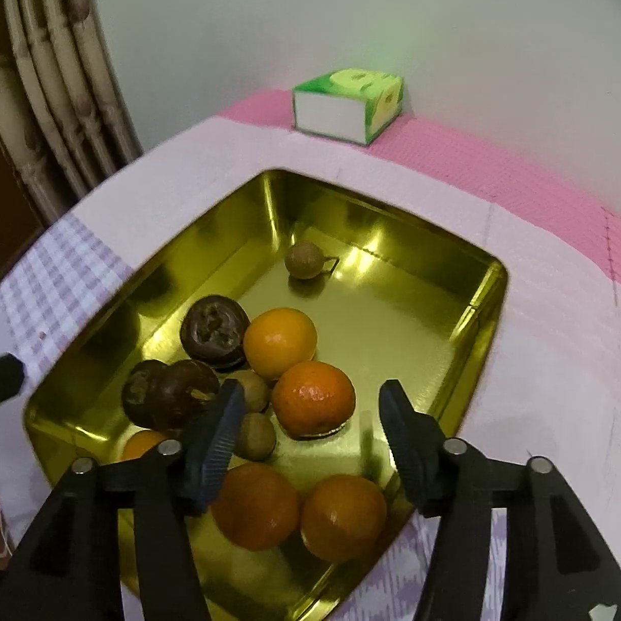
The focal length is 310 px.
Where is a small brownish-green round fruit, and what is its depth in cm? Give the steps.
Location: (255, 386)
Opposite edges: (239, 370), (264, 409)
Apparent size = √((264 - 239)² + (409 - 370)²) = 46 px
Real size ≈ 2.3 cm
Distance = focal length × real size / apparent size = 310 × 2.3 / 46 = 15.5 cm
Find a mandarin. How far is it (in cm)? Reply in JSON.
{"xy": [314, 396], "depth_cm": 12.8}
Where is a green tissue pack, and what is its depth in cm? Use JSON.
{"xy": [350, 103], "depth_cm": 27.5}
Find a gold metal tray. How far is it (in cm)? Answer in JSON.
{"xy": [409, 304], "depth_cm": 19.0}
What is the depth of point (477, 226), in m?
0.231
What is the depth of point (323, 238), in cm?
22.5
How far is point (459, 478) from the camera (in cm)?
6.1
